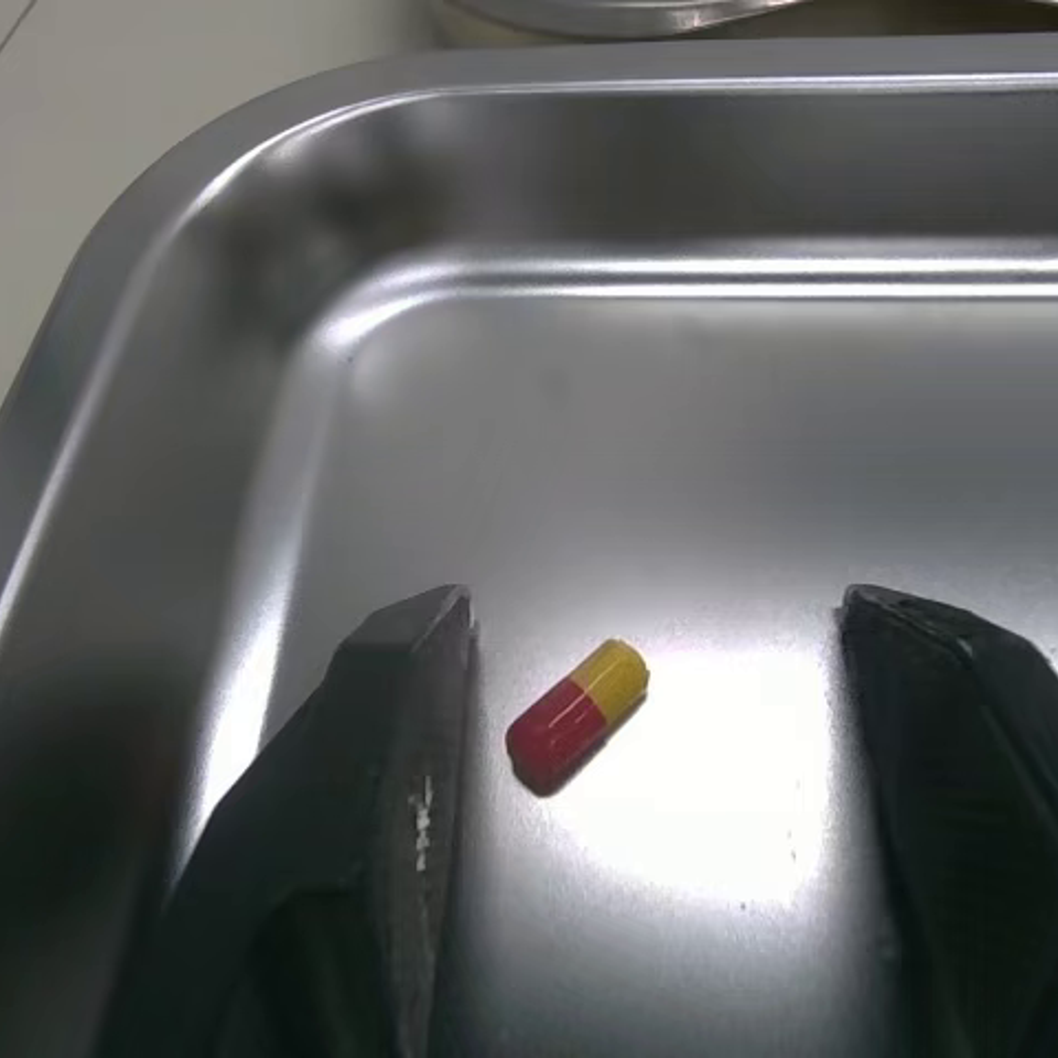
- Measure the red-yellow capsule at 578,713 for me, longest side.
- ~19 mm
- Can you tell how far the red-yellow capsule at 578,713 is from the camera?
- ~94 mm
